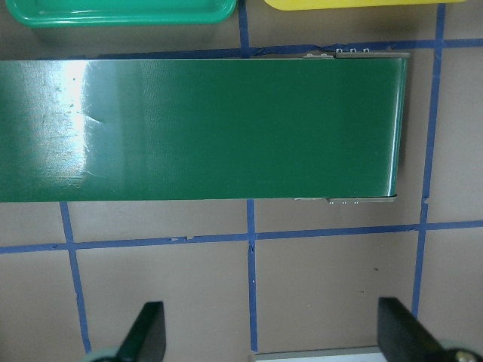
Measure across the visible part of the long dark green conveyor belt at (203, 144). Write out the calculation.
Real span: about 14.7 cm
Edge pixels: (202, 59), (204, 198)
Apparent span = sqrt((204 - 202)^2 + (198 - 59)^2) = 139 px
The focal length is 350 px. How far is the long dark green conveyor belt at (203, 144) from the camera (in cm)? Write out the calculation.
Distance from the camera = focal length * real span / apparent span = 350 * 14.7 / 139 = 37.0 cm
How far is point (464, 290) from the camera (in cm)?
51.4
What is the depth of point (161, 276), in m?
0.493
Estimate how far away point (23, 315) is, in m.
0.503
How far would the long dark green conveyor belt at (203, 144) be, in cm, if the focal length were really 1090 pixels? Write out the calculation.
Distance from the camera = focal length * real span / apparent span = 1090 * 14.7 / 139 = 115.3 cm
